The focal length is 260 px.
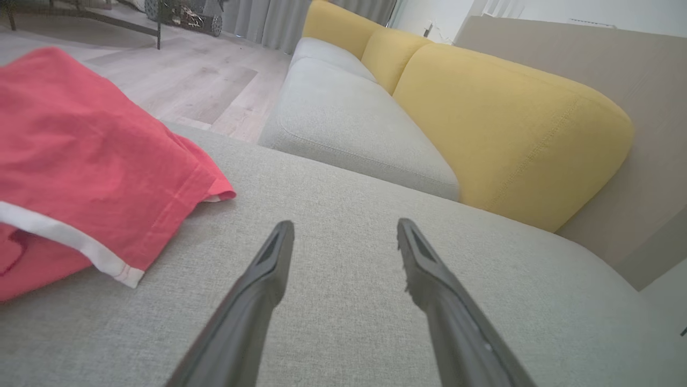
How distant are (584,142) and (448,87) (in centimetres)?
54.7

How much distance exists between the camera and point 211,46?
2.305 meters

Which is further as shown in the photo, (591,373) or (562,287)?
(562,287)

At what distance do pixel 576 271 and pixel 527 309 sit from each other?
0.797 feet

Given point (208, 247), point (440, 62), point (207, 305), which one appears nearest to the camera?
point (207, 305)

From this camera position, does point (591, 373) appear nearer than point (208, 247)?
No

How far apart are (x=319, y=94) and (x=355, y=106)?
12.1cm

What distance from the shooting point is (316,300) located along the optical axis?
0.227 metres

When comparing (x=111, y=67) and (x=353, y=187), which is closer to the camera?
(x=353, y=187)

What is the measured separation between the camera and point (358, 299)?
0.243m

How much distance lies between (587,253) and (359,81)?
1083 millimetres

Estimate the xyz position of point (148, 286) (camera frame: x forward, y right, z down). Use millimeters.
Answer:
(189, -144, 60)

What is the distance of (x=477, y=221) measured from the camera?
0.475 m

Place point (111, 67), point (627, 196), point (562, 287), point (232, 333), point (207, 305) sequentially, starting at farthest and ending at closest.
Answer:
1. point (111, 67)
2. point (627, 196)
3. point (562, 287)
4. point (207, 305)
5. point (232, 333)

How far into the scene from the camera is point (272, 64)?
2.574 m

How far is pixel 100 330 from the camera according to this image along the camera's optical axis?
15.9 cm

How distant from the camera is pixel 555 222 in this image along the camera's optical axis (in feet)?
2.522

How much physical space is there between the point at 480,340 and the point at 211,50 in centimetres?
279.4

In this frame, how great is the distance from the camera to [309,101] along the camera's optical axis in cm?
75.9

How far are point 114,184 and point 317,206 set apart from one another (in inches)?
7.89

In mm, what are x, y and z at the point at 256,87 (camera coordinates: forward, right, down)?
(1844, -619, -832)

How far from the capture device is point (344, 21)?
8.112 feet

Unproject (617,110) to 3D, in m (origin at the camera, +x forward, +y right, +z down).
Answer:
(0.601, 0.665, -0.230)
